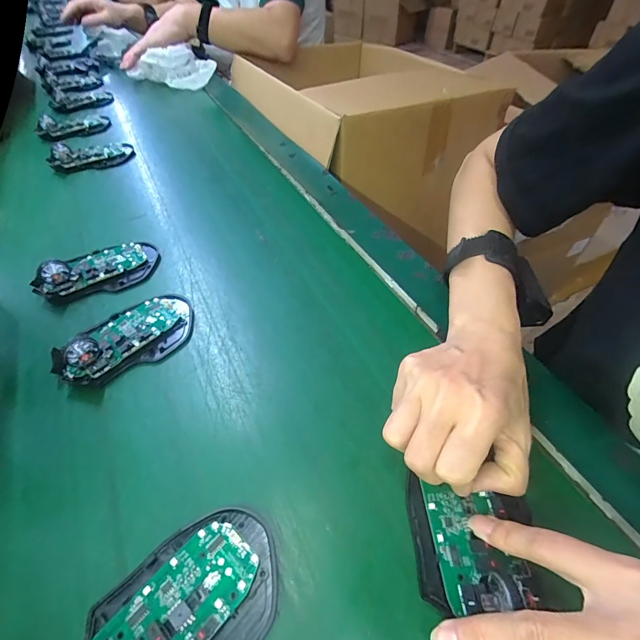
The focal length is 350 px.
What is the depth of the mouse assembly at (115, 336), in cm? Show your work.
Opposite edges: (52, 373), (193, 310)
Real size ≈ 13.7 cm
Size in the image = √((193 − 52)² + (373 − 310)²) = 154 px
Distance from the camera = focal length × real size ÷ size in the image = 350 × 13.7 ÷ 154 = 31.1 cm
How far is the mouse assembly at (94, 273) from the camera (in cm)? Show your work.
Opposite edges: (31, 286), (160, 258)
Real size ≈ 13.9 cm
Size in the image = √((160 − 31)² + (286 − 258)²) = 132 px
Distance from the camera = focal length × real size ÷ size in the image = 350 × 13.9 ÷ 132 = 36.9 cm
